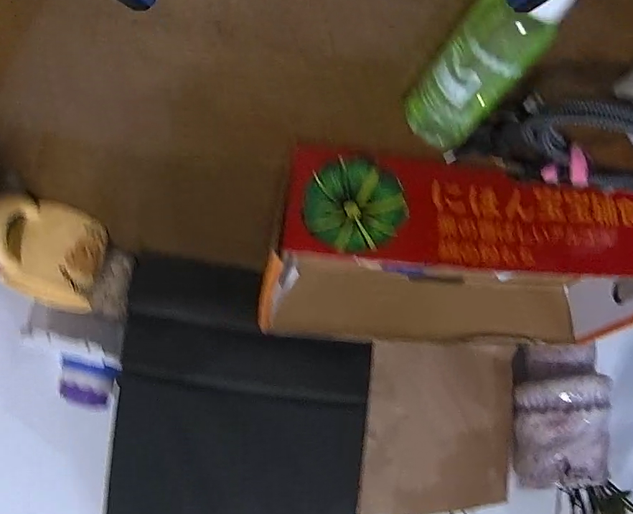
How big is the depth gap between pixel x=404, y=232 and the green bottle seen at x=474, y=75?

approximately 9.7 cm

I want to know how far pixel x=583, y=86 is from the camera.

approximately 23.3 cm

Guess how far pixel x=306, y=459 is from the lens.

approximately 52.0 cm

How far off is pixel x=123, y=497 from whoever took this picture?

approximately 46.0 cm

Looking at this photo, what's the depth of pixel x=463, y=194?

approximately 30.6 cm

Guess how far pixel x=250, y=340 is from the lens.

approximately 53.8 cm

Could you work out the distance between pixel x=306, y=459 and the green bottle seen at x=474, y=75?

approximately 43.4 cm

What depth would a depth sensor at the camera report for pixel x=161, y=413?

approximately 49.5 cm

